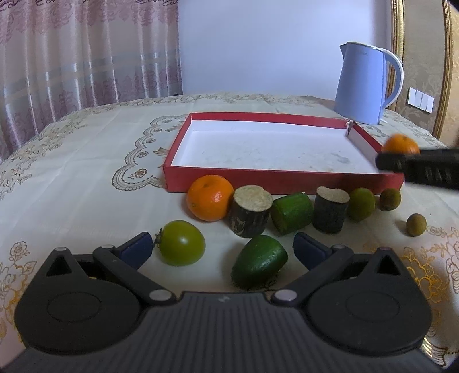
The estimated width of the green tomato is 3.4 cm.
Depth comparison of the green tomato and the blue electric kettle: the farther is the blue electric kettle.
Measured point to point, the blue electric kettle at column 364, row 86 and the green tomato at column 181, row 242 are 59.6 cm apart.
